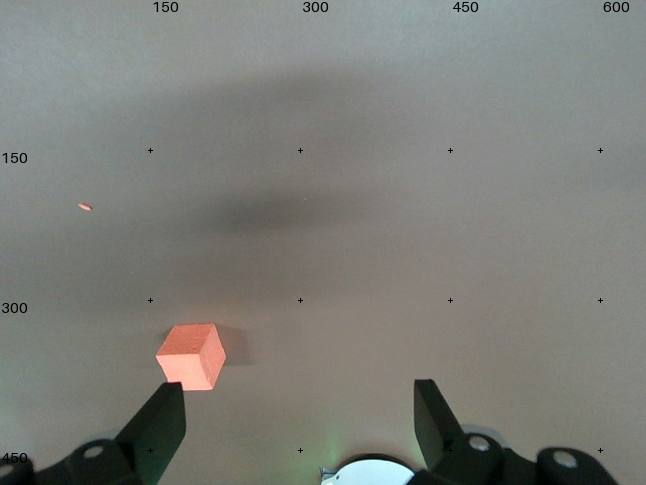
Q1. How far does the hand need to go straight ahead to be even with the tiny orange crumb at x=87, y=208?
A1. 32.2 cm

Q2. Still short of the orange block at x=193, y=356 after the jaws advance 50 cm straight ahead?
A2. no

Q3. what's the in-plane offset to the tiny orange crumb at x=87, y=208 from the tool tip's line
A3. left by 27.7 cm, up by 6.7 cm

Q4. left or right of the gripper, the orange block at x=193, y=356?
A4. left

